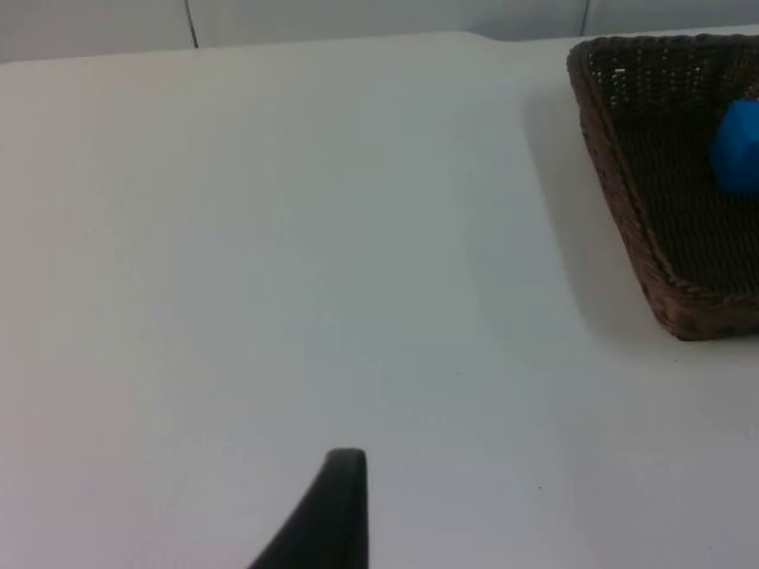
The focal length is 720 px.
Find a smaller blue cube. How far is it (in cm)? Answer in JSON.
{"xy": [733, 151], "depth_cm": 55.3}
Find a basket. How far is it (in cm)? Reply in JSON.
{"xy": [655, 95], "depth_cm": 62.7}
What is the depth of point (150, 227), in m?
0.56
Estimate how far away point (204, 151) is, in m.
0.62
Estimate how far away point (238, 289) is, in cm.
52.1
